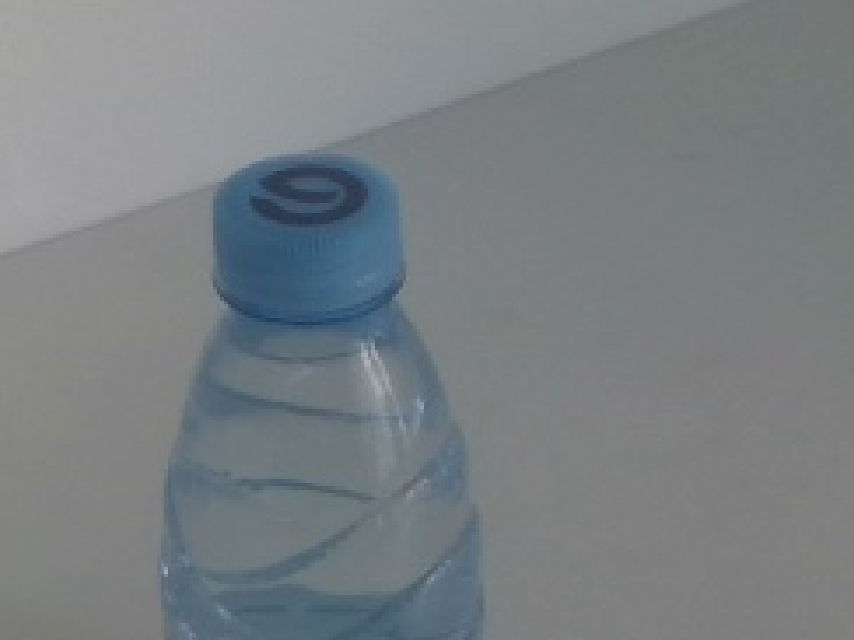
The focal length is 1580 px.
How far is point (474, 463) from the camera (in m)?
0.481
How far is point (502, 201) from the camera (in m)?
0.609
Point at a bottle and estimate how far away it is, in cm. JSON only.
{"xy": [320, 540], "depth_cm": 28.5}
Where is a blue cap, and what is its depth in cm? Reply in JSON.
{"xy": [306, 208], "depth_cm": 25.8}
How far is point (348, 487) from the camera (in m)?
0.280
